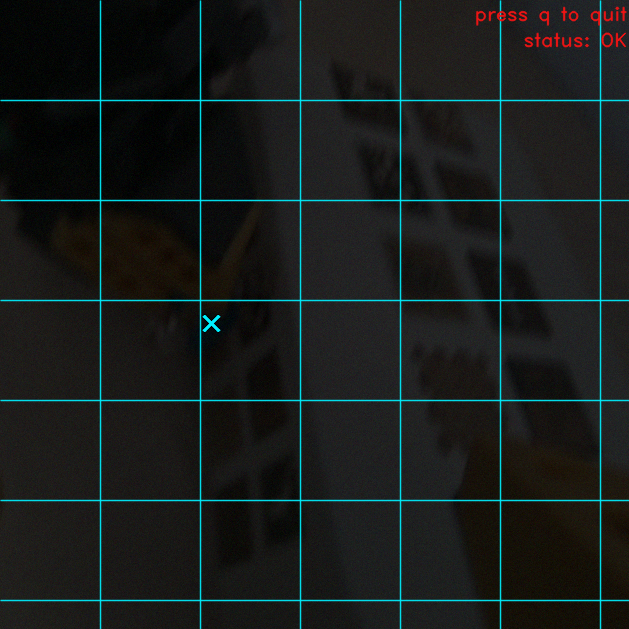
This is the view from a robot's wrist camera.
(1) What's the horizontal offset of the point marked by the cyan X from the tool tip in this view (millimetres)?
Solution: Left: 7mm
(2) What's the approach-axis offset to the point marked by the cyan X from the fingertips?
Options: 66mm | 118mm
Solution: 118mm
